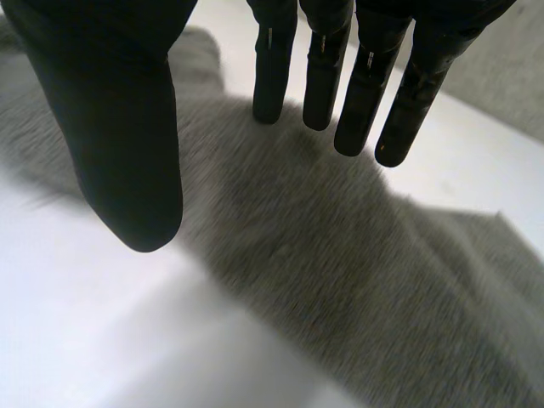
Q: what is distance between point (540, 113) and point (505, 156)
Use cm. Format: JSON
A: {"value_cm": 16.2}
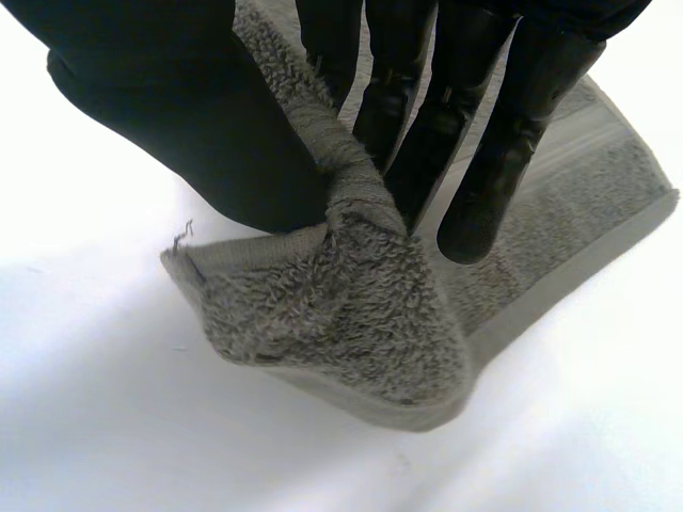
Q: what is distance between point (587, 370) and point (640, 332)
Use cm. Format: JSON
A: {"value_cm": 5.8}
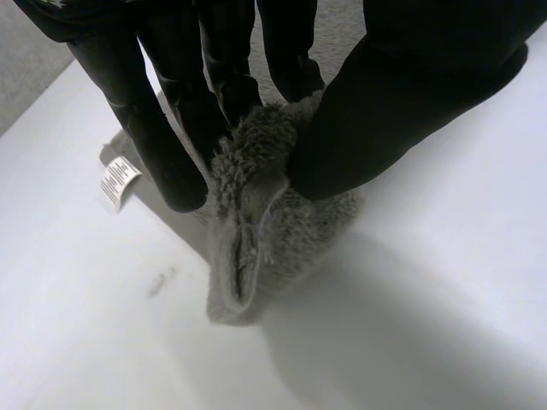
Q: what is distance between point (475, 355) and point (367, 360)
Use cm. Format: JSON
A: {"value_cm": 4.7}
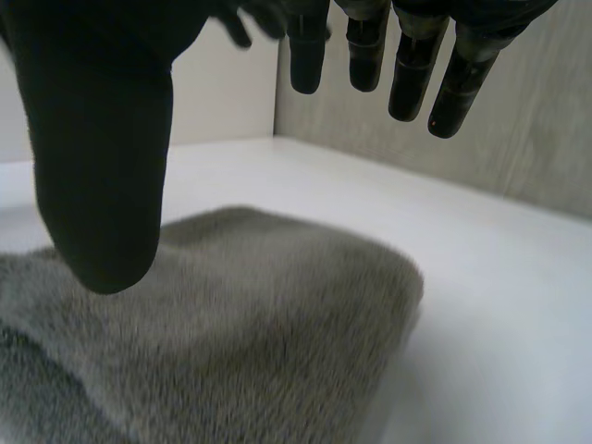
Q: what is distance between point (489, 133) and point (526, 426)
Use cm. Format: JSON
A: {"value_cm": 52.1}
